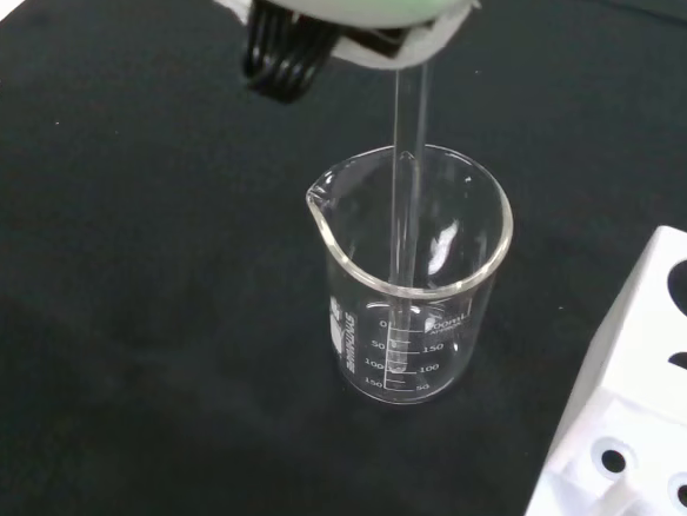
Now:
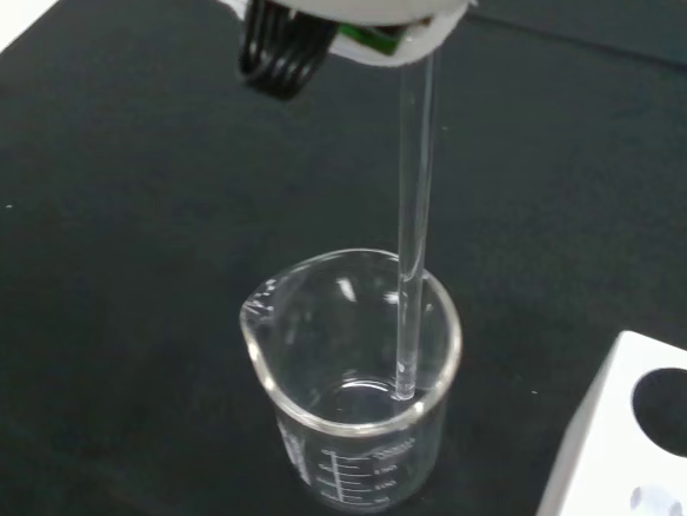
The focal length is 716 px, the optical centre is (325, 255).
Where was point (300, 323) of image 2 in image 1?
[358, 211]
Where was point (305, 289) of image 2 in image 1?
[366, 179]
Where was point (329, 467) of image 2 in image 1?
[382, 343]
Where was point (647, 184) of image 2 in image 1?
[666, 131]
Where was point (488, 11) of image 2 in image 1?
out of view
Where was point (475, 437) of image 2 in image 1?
[504, 344]
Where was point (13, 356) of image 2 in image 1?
[62, 257]
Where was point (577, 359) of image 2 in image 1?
[599, 280]
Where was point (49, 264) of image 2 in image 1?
[95, 177]
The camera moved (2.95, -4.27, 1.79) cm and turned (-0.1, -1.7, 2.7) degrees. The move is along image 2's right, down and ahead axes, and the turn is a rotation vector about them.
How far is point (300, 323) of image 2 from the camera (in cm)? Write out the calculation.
In image 1: (358, 211)
Lens distortion: small
Corrected for the turn = (358, 211) rotated by (0.1, 1.7, -2.7) degrees = (377, 208)
Parallax in y = 208 - 323 = -115 px
Pixels from centre = 208 - 255 = -47 px
Depth = (focal length · move down - pixels from centre · move ahead) / parallax = (716 · (-4.27) - (-47) · 1.79) / (-115) = (-3057.32 - (-84.13)) / (-115) = -2973.19 / (-115) = 25.9 cm
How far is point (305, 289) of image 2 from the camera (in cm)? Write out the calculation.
In image 1: (366, 179)
Lens distortion: small
Corrected for the turn = (366, 179) rotated by (0.1, 1.7, -2.7) degrees = (384, 175)
Parallax in y = 175 - 289 = -114 px
Pixels from centre = 175 - 255 = -80 px
Depth = (focal length · move down - pixels from centre · move ahead) / parallax = (716 · (-4.27) - (-80) · 1.79) / (-114) = (-3057.32 - (-143.2)) / (-114) = -2914.12 / (-114) = 25.6 cm
